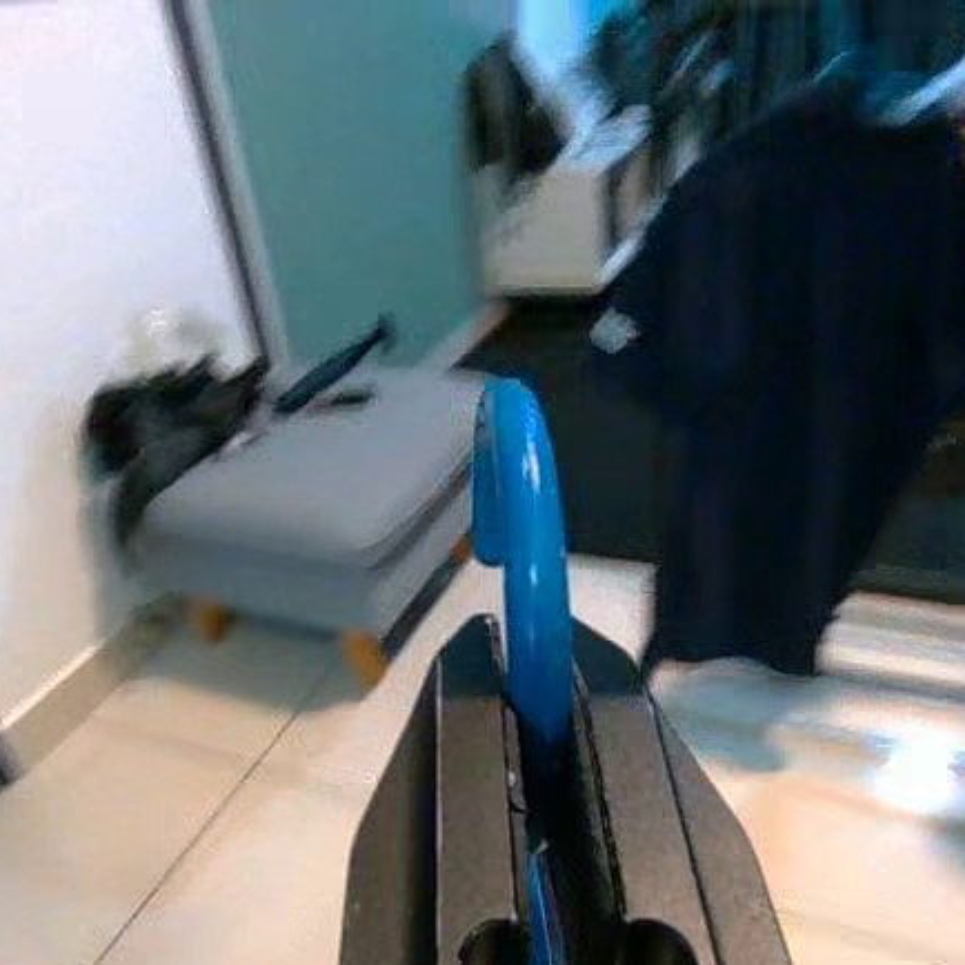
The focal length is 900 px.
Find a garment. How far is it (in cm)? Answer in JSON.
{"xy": [801, 316], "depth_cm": 87.1}
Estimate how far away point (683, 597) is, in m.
1.05
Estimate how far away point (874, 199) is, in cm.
83.5
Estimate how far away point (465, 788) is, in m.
0.07
